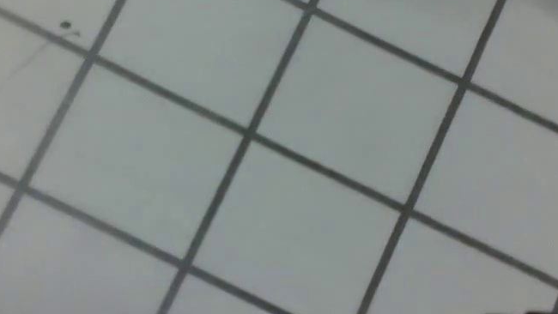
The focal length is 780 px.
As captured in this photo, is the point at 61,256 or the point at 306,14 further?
the point at 306,14

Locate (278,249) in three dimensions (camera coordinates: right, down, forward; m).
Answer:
(0.000, 0.025, 0.207)

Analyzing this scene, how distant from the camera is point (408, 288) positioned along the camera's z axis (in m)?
0.210

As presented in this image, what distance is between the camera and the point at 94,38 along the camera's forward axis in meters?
0.210

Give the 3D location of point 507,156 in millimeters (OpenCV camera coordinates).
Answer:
(63, 0, 220)

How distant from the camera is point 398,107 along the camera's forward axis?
0.218 metres

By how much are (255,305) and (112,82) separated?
0.071 metres

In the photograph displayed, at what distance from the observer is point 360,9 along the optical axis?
222 millimetres

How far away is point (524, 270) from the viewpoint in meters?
0.215

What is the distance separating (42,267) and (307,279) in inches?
2.72

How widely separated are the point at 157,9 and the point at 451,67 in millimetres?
84

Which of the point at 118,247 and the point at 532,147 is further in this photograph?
the point at 532,147

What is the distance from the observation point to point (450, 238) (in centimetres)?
21.4

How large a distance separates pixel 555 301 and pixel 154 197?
11.2cm

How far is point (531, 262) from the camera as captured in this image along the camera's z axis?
216 mm

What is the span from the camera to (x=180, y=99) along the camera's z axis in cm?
21.0

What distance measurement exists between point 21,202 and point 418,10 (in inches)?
4.79

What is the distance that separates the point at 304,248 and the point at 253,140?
32mm

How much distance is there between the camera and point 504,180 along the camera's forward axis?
0.718 ft

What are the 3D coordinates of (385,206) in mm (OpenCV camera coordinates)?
(29, 13, 213)
